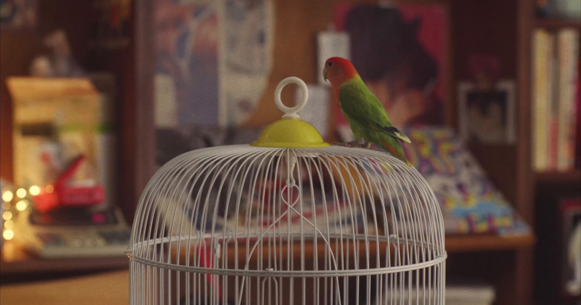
**Question:** Determine whether the photograph on wall located at (487,113) is wider than 0.05 m.
**Answer:** yes

**Question:** What does the cage top finial located at (290,123) measure lengthwise (metres)?
**Answer:** 0.08

**Question:** Confirm or deny: the lovebird is wider than 0.1 m.
**Answer:** no

**Question:** Before I go further, how long is the colorful magazine located at (460,184) (metres)?
**Answer:** 0.25

**Question:** Can u tell how long the lovebird is
Use metres.
**Answer:** 0.16

